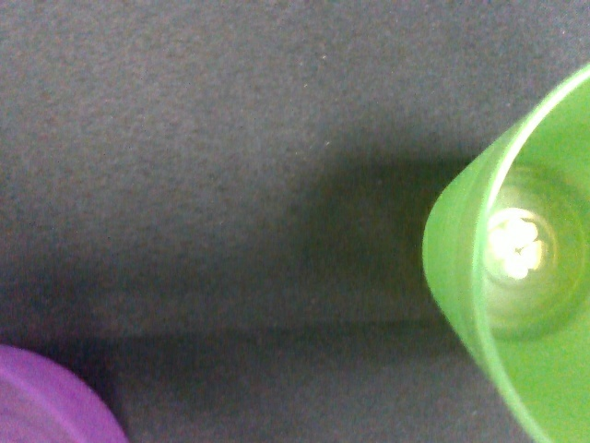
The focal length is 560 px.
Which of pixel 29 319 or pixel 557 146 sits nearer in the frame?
pixel 557 146

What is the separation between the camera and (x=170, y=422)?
0.172 metres

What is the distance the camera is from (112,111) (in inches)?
6.83

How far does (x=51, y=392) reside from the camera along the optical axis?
13.4 cm

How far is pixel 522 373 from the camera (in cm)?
15.3

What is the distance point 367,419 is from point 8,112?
145 mm

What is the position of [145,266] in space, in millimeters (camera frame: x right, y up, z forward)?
(-46, -13, 173)

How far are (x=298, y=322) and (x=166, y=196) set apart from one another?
0.056 meters

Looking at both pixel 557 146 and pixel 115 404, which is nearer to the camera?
pixel 557 146

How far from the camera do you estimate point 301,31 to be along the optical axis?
0.173 m

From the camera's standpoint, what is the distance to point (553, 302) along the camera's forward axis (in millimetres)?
170

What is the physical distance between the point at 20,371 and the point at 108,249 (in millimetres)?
47

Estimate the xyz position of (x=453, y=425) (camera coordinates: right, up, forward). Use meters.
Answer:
(0.047, -0.062, 0.171)

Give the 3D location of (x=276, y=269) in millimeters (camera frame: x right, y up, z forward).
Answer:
(-6, -15, 172)

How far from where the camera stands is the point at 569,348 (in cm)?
16.0

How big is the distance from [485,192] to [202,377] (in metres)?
0.114

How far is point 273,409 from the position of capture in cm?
17.2

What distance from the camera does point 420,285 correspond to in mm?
172

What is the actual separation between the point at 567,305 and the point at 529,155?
0.047 m
